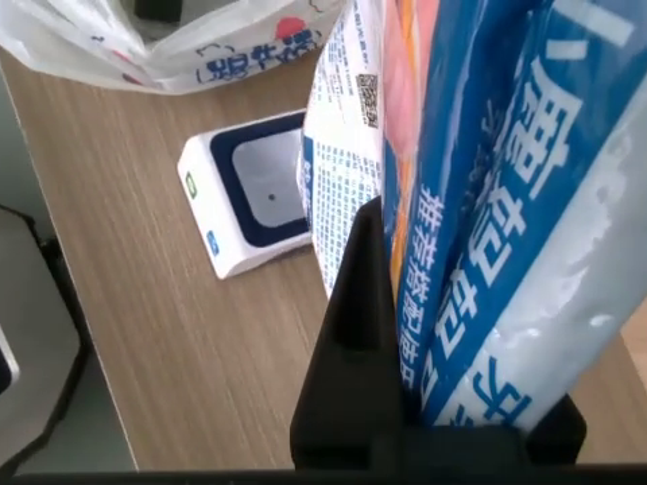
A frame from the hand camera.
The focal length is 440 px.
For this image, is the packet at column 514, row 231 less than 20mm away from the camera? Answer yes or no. No
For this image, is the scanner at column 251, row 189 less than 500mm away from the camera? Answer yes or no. Yes
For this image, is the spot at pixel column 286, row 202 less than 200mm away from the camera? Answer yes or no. No
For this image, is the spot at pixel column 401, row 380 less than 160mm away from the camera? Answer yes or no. Yes
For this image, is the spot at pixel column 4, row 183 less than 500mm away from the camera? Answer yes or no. No
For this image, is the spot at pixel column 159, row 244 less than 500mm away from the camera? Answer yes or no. Yes
